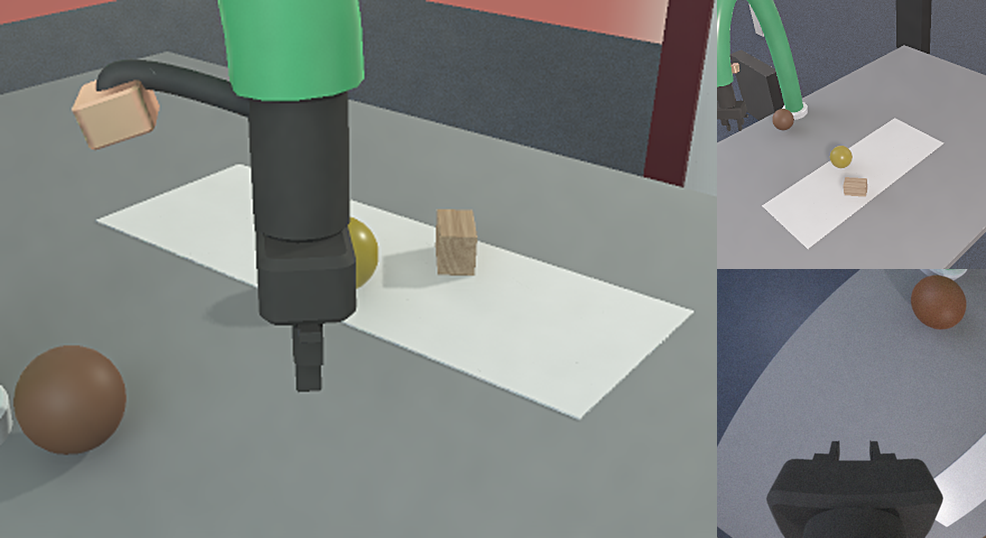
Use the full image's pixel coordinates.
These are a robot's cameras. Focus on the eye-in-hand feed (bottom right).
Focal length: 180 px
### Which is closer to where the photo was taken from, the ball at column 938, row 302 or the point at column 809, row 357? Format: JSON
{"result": "ball at column 938, row 302"}

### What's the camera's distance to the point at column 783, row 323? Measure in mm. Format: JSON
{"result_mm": 1112}

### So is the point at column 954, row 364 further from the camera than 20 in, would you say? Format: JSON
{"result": false}

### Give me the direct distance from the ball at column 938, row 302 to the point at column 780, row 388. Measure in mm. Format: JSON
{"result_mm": 248}

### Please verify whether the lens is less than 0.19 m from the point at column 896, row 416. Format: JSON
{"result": false}

